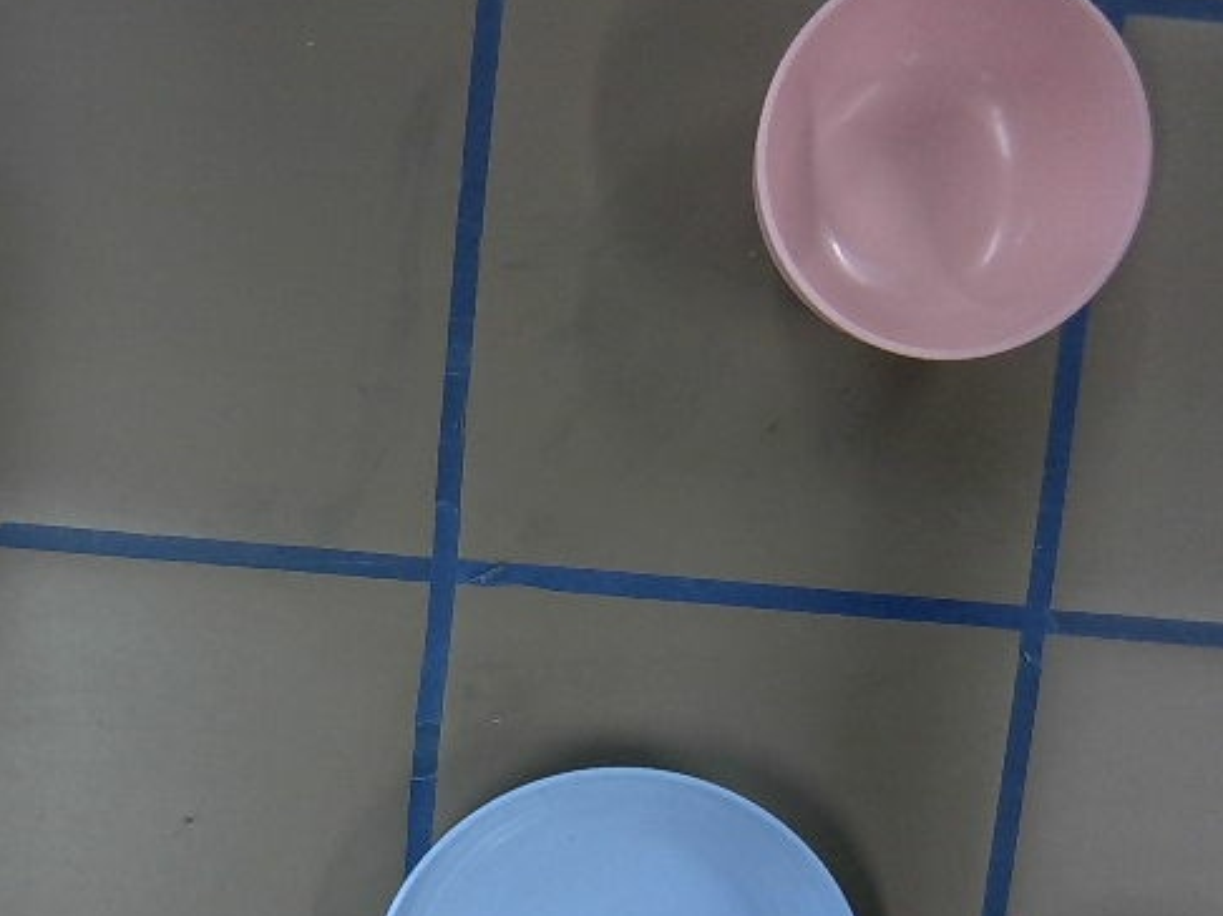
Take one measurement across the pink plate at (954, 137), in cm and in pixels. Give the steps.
Physical size ≈ 13.6 cm
Opposite edges: (756, 172), (1148, 172)
Size in the image = 1148 - 756 = 392 px
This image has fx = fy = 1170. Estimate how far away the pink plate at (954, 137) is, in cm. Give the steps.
Distance = focal length * physical size / size in the image = 1170 * 13.6 / 392 = 40.6 cm
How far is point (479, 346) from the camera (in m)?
0.459
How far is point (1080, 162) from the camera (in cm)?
41.9
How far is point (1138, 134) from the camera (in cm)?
40.2
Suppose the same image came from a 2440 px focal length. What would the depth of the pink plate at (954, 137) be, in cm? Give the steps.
Distance = focal length * physical size / size in the image = 2440 * 13.6 / 392 = 84.7 cm
